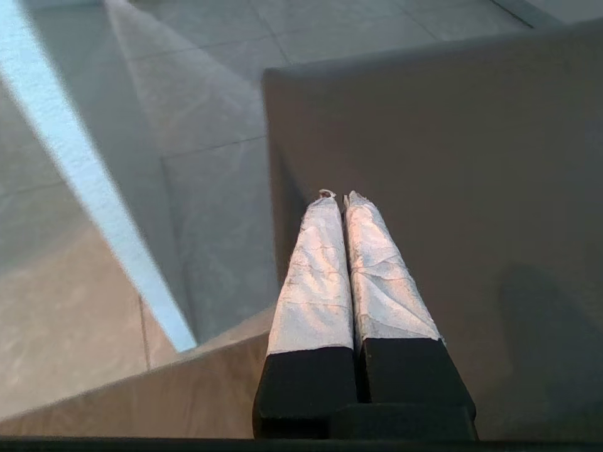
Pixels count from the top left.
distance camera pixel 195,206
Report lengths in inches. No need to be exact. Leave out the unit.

42

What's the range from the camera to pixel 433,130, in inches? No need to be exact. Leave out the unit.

14

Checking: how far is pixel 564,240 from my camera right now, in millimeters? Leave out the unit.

283

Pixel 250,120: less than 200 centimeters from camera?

yes

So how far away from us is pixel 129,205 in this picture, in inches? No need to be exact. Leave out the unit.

20

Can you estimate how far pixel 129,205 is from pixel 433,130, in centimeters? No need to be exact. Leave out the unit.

38

